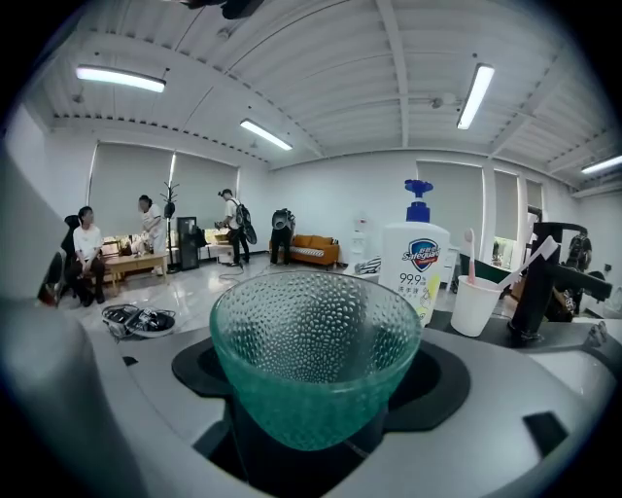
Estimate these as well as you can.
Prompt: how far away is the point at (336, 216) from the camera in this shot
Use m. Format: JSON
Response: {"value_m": 3.37}

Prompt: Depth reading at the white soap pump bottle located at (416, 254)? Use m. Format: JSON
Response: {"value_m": 0.14}

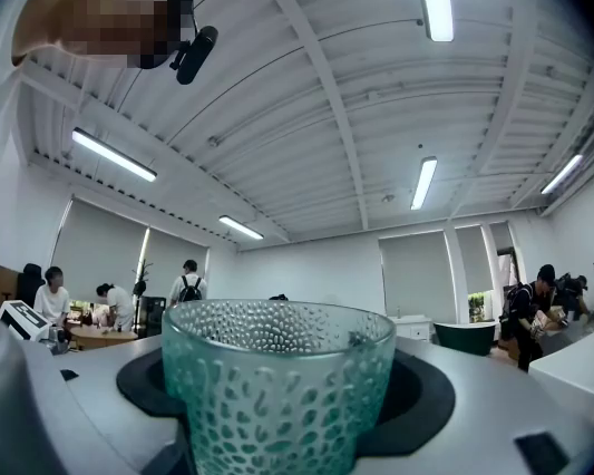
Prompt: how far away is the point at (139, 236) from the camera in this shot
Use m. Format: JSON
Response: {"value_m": 2.64}

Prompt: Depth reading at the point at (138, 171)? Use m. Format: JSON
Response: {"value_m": 1.42}

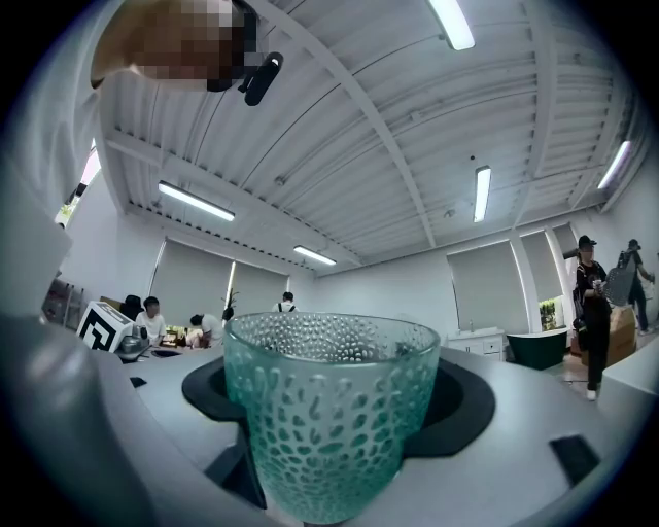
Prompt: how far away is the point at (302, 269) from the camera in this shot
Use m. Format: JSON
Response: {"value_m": 4.97}

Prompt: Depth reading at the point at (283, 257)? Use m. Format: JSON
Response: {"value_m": 4.29}

